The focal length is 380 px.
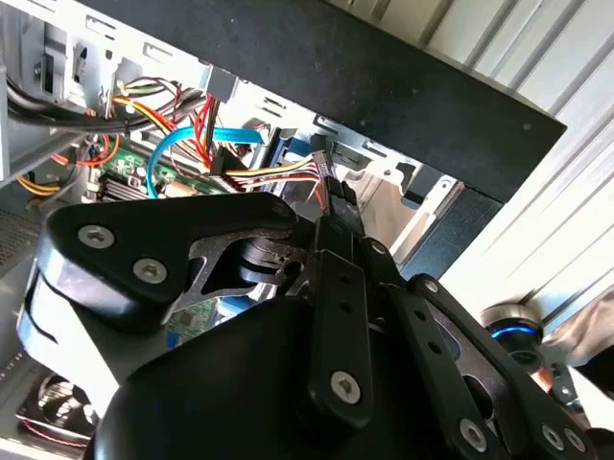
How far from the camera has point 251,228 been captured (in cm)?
10.4

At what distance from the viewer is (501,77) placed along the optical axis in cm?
29.0

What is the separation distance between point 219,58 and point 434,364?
122mm

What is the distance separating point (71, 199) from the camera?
0.383 meters

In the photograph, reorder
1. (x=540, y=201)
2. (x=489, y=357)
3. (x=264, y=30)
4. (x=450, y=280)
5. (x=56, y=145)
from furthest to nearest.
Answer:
(x=450, y=280)
(x=540, y=201)
(x=56, y=145)
(x=264, y=30)
(x=489, y=357)

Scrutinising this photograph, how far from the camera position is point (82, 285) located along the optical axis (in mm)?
70

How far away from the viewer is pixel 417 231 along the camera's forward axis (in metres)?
0.174

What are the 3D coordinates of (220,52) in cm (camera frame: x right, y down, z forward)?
(-3.1, -6.3, 13.5)

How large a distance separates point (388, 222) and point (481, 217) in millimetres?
119

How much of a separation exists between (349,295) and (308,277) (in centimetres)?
1.4

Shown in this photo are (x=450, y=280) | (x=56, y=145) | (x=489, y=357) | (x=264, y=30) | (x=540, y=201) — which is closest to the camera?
(x=489, y=357)

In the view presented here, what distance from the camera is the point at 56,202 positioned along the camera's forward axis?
1.255ft

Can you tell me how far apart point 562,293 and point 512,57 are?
255mm

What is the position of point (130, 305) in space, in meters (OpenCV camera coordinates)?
(-0.032, 0.014, 0.069)

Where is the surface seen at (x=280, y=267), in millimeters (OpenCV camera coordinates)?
(-8, 12, 116)

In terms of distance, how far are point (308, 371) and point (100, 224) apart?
52mm

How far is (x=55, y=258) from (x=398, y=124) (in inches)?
4.64

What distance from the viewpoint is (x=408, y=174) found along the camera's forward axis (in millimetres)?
165

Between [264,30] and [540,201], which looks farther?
[540,201]

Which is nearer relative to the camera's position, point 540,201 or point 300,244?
point 300,244

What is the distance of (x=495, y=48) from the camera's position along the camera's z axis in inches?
11.03

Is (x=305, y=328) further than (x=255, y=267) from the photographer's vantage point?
No

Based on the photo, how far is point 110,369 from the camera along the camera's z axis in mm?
66
